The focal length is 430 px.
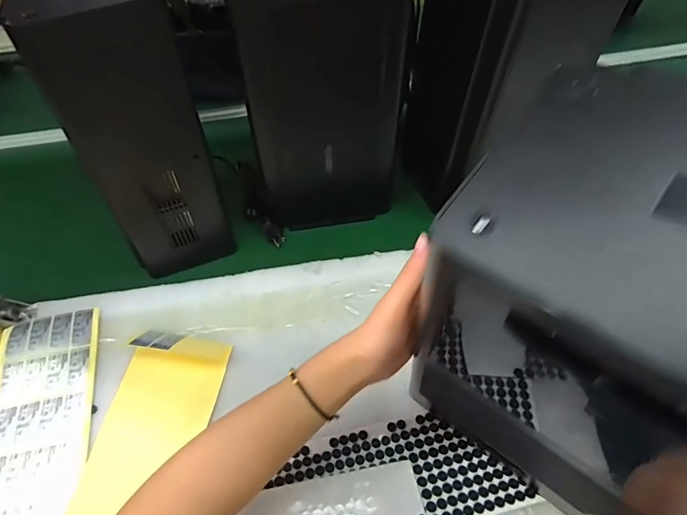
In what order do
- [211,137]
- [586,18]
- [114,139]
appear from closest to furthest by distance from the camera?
[114,139]
[586,18]
[211,137]

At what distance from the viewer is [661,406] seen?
0.645ft

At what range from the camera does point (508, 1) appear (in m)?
0.440

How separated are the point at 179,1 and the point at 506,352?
3.008ft

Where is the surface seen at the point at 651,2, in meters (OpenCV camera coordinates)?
(1.241, -1.044, 1.903)

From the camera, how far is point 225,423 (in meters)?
0.333

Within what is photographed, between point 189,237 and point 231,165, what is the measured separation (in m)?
0.209

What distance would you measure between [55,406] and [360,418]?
14.05 inches

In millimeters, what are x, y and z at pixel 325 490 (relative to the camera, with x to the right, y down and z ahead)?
(-21, 239, 438)

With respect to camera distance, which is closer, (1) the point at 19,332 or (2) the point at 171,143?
(2) the point at 171,143

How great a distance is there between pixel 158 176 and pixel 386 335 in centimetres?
32.6

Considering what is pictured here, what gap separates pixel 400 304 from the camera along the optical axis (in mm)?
318

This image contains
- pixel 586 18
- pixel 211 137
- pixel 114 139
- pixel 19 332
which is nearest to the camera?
pixel 114 139

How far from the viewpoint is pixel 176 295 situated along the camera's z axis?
55.9 centimetres

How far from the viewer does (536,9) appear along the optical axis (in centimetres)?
43.4

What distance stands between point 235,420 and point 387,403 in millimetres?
210

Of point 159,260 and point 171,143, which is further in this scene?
point 159,260

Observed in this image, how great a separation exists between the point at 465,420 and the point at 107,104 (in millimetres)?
478

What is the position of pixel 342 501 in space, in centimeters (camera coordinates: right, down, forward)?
(-0.4, 24.7, 43.3)

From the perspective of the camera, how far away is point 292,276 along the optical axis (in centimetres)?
58.9

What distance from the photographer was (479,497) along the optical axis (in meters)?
0.441

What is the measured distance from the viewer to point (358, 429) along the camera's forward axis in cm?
47.3

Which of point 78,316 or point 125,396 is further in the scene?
point 78,316
